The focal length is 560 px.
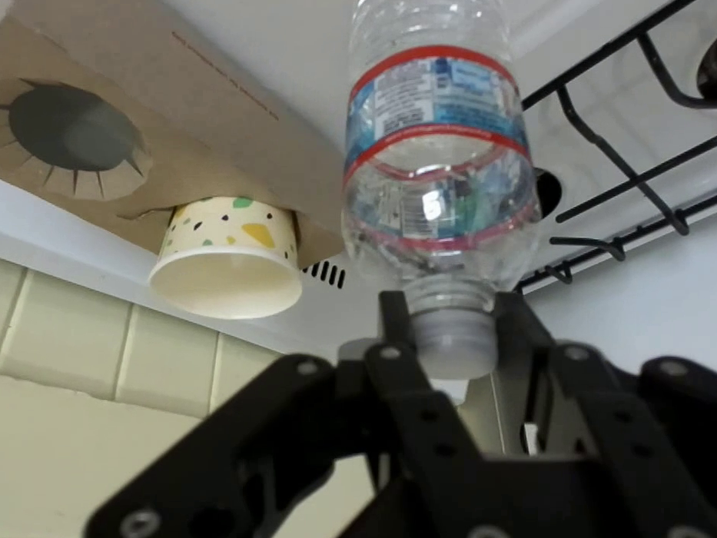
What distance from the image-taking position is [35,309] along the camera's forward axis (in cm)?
41.7

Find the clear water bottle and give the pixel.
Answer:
(436, 114)

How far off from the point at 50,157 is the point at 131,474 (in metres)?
0.231

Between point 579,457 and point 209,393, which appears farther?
point 209,393

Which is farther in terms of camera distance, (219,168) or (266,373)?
(219,168)

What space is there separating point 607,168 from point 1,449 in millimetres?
491

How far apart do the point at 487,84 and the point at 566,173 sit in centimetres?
32.5

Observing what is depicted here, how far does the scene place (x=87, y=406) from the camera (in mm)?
399

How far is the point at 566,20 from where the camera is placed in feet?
1.035

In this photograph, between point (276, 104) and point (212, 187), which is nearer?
point (212, 187)

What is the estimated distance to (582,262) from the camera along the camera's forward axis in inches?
23.19

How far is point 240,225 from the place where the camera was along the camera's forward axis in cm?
31.0

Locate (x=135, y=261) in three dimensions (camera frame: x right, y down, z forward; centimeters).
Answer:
(-16.9, -0.6, 42.2)

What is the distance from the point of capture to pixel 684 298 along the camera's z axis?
56.2 centimetres

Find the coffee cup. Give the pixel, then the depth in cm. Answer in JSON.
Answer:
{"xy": [230, 230], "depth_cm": 30.7}

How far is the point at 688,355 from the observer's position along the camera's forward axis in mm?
550

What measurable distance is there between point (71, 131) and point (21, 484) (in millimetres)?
227

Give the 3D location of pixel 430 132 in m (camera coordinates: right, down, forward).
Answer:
(0.023, -0.044, 0.182)

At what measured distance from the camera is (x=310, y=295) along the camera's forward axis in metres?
0.530
